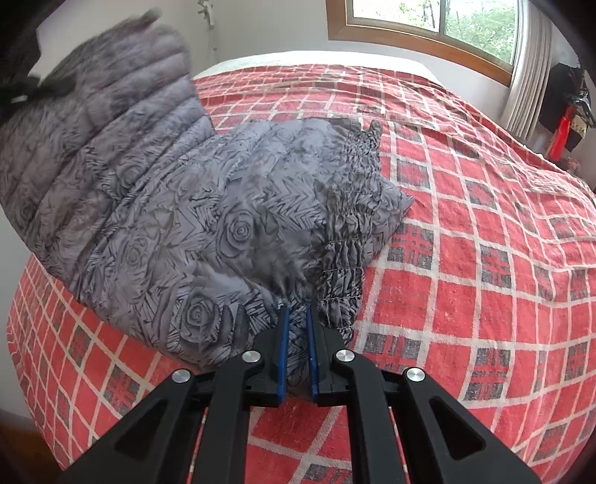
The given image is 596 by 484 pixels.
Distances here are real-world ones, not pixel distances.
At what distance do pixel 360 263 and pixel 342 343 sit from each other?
2.50 inches

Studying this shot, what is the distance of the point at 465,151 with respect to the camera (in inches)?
9.58

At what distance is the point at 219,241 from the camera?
0.454 ft

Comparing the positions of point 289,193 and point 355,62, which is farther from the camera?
point 355,62

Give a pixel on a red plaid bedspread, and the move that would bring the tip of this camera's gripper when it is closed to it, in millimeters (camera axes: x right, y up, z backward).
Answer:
(484, 241), offset (182, 48, -41)

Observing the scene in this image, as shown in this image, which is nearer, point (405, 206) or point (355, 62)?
point (405, 206)

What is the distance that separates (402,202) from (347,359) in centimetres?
15.7

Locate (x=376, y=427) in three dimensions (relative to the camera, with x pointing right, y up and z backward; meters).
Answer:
(0.021, -0.046, -0.045)

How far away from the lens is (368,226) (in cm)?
15.5

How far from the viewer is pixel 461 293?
0.489 ft

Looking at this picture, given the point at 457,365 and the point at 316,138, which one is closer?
the point at 457,365

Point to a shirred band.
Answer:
(231, 209)

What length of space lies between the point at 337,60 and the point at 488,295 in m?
0.780

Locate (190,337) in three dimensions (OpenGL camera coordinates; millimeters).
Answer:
(-62, -48, -115)

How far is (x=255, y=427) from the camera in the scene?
0.387 ft

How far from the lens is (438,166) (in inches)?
9.01

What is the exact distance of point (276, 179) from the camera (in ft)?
0.523

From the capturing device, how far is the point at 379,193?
6.81 inches

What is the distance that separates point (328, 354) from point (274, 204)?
0.329 ft
